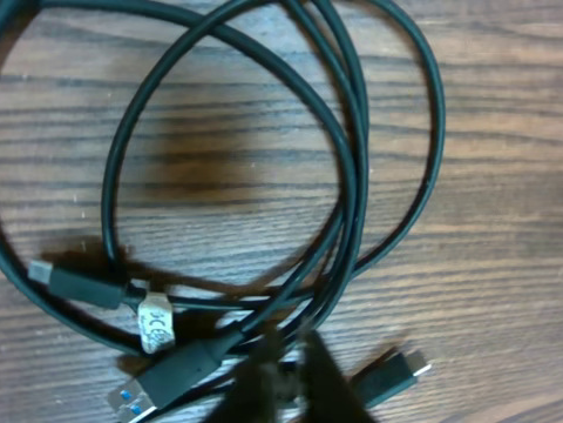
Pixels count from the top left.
<question>Which sits in front relative to the camera, the white tag seen at [155, 323] or the small silver-tipped plug seen at [404, 367]?
A: the white tag
B: the small silver-tipped plug</question>
<answer>A</answer>
<question>I'd like the distance from the camera to the blue-tongued plug seen at [131, 398].
A: 189mm
B: 93mm
C: 269mm
D: 132mm</question>
<answer>D</answer>
<question>Which of the spot at pixel [366, 306] or the spot at pixel [366, 86] is the shorter distance from the camera?
A: the spot at pixel [366, 306]
B: the spot at pixel [366, 86]</question>
<answer>B</answer>
<question>Which is nearer to us in this shot, the spot at pixel [69, 52] or the spot at pixel [447, 335]?
A: the spot at pixel [69, 52]
B: the spot at pixel [447, 335]</question>
<answer>A</answer>
<question>Depth reading at the spot at pixel [448, 378]?
A: 164mm
B: 314mm</question>
<answer>A</answer>
<question>Distance from the white tag seen at [155, 323] to the small silver-tipped plug seen at [404, 367]?
A: 45mm
B: 96mm</question>
<answer>B</answer>
<question>How far does the camera sit from the spot at pixel [382, 52]?
A: 122mm
B: 253mm</question>
<answer>A</answer>
